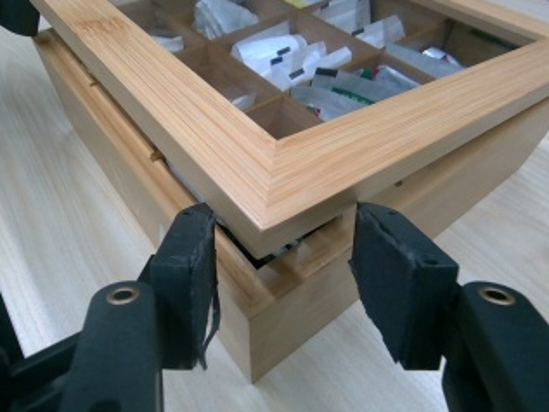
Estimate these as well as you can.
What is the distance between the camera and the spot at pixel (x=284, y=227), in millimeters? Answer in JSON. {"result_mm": 87}
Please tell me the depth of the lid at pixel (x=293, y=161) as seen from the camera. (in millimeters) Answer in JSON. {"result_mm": 98}
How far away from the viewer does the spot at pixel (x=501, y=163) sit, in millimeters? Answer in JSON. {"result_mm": 212}
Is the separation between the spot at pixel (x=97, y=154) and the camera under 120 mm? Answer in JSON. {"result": false}
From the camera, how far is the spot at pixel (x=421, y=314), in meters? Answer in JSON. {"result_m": 0.073}
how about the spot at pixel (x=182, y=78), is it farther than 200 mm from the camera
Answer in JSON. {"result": false}
